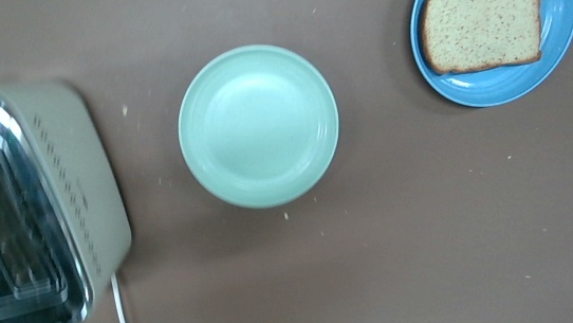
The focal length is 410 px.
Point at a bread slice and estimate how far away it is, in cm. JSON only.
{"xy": [481, 21], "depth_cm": 47.9}
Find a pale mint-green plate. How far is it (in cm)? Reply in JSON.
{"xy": [258, 112], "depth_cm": 52.3}
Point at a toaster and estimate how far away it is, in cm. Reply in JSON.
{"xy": [16, 149], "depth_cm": 35.4}
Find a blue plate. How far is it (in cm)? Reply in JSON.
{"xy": [488, 88], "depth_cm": 51.3}
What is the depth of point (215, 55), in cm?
50.8
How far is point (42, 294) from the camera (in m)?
0.40
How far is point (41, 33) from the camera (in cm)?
49.6
